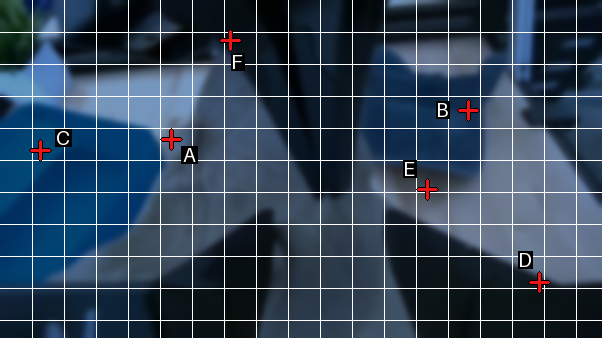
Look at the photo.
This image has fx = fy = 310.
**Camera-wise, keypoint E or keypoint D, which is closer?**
keypoint D

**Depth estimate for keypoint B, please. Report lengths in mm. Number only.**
335

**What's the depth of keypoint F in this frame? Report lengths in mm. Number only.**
95

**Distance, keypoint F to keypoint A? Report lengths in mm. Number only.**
331

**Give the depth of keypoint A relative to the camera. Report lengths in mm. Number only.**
391

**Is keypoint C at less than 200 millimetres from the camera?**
Nope.

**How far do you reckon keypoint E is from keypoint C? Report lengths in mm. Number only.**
462

